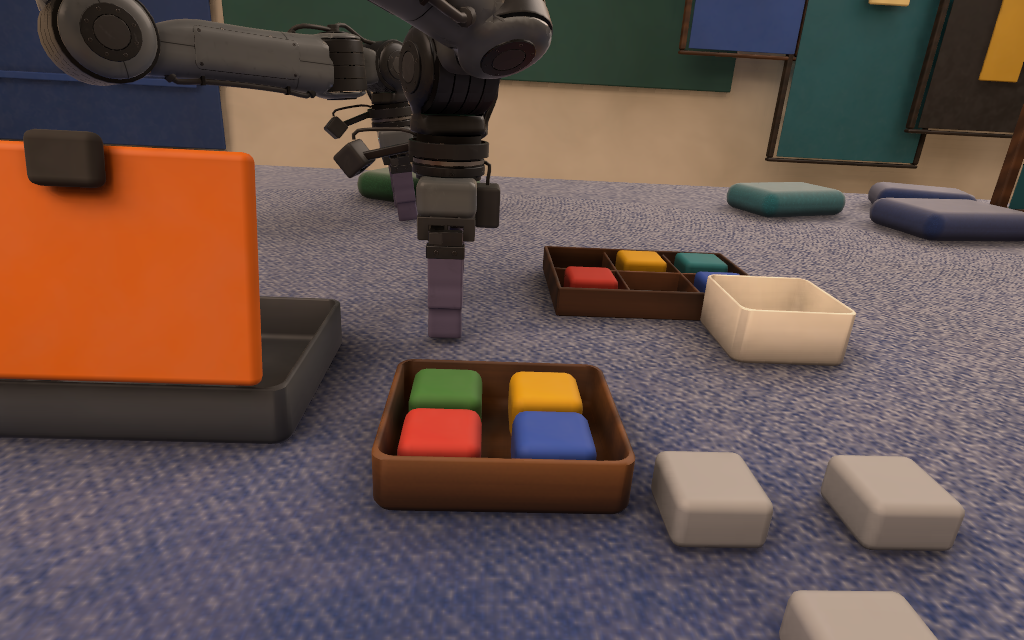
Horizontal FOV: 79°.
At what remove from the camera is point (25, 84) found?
257.7 centimetres

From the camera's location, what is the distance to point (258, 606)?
0.268 m

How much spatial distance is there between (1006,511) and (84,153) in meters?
0.540

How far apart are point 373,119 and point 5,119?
8.678 feet

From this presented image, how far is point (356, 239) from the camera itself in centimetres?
84.4

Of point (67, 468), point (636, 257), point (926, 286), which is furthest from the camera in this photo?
point (926, 286)

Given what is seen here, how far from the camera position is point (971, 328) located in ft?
2.109

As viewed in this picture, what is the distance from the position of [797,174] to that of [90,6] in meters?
2.892

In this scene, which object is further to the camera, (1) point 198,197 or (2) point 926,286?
(2) point 926,286

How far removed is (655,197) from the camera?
50.45 inches

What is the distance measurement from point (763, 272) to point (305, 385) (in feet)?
2.012

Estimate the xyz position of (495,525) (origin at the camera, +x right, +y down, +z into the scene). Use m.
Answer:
(-0.009, 0.108, 0.324)

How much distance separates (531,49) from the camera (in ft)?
1.442

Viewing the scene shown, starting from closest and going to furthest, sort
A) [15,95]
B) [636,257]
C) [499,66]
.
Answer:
[499,66]
[636,257]
[15,95]

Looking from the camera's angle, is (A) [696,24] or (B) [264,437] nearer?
(B) [264,437]

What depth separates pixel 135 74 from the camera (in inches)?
25.98

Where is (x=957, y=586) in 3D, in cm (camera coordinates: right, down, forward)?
(21.7, 13.0, 30.0)

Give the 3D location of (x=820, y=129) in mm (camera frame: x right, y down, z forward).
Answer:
(1299, -802, 2593)

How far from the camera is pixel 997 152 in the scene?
9.449ft

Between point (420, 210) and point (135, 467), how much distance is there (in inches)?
10.77

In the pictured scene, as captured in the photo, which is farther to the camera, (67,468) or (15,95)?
(15,95)

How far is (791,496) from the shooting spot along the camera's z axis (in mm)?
360

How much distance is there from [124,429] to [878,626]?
1.313 ft
